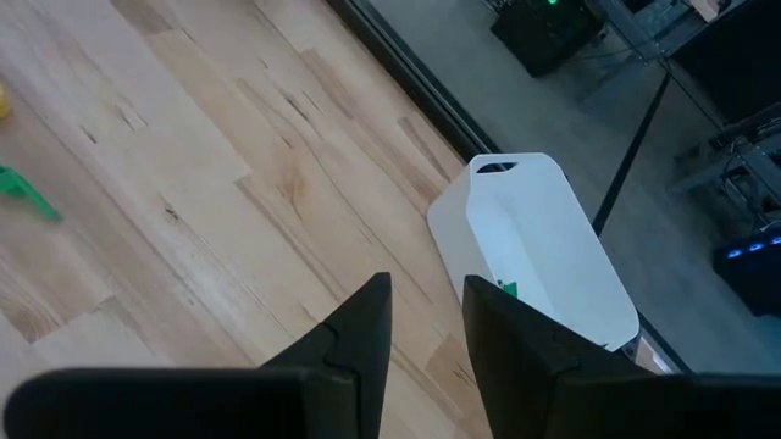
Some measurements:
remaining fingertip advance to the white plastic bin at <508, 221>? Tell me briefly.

33.4 centimetres forward.

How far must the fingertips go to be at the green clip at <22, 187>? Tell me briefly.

I estimate 26.4 centimetres.

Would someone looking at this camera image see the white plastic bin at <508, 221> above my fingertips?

Yes.

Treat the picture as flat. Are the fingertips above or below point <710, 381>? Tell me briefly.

In the picture, the fingertips are above point <710, 381>.

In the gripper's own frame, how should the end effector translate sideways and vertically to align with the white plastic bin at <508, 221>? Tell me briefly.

It's 12.4 centimetres to the right and 10.7 centimetres down.

